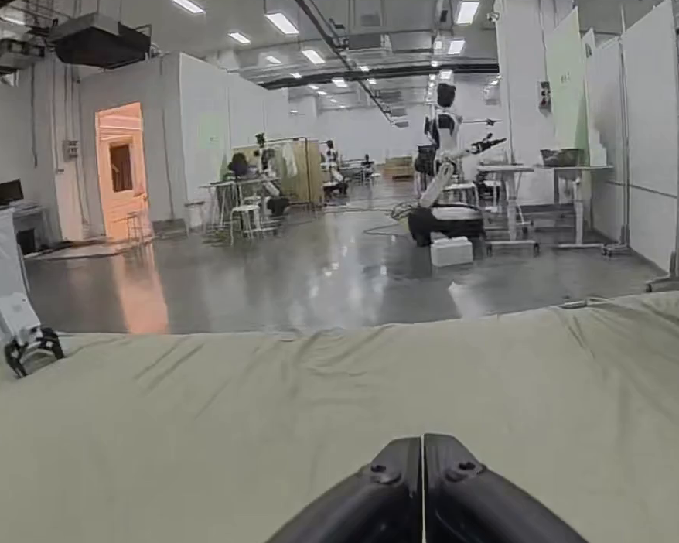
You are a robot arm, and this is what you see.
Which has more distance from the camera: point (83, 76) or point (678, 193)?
point (83, 76)
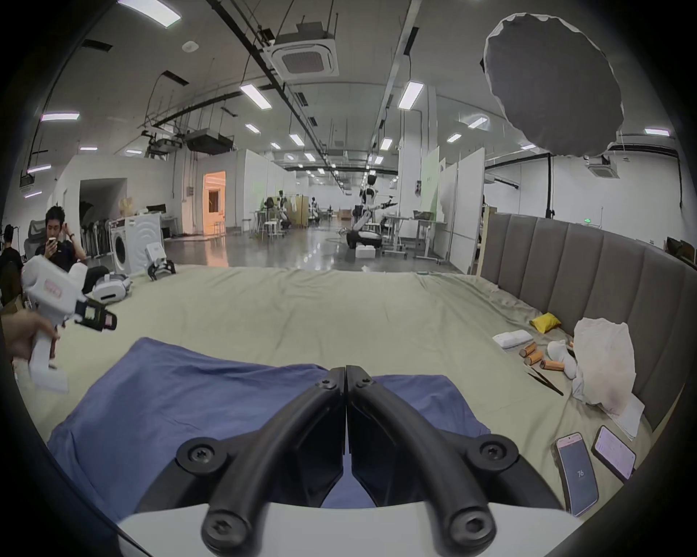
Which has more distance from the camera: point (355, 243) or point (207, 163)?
point (207, 163)
